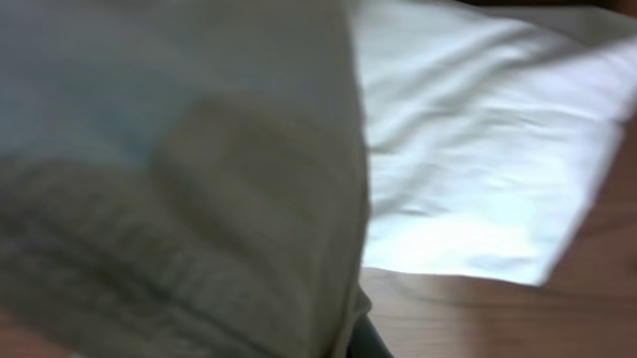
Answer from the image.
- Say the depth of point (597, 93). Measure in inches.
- 8.2 in
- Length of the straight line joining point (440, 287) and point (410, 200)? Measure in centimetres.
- 9.1 cm
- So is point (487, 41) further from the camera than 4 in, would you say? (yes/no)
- yes
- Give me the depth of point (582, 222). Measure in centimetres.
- 24.9 cm
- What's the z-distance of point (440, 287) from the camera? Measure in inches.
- 10.9 in
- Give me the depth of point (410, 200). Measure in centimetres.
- 23.5 cm
